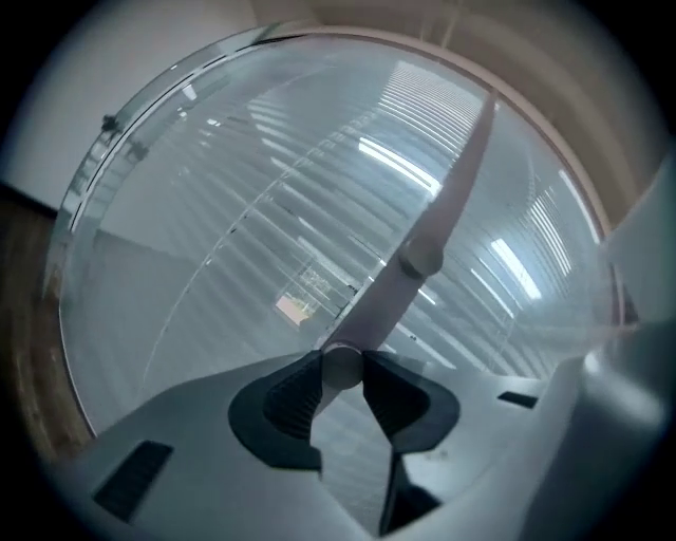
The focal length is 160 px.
Which has more distance from the camera: the spot at (386, 299) or the spot at (437, 223)? Return JSON. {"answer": "spot at (437, 223)"}
The spot at (464, 204) or the spot at (427, 249), which one's closer? Return JSON. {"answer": "spot at (427, 249)"}
Tell me the distance between the pale rod @ (428, 243) and the spot at (437, 223). Report lengths in cm. Roughly is fine. Return JSON. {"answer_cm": 4}
Farther one, the spot at (376, 324) or the spot at (440, 207)? Return JSON. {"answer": "spot at (440, 207)"}
Estimate the real-world distance between the spot at (386, 299) and the spot at (464, 204). Report lengths in cm. Roughly is fine. Return JSON. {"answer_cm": 14}
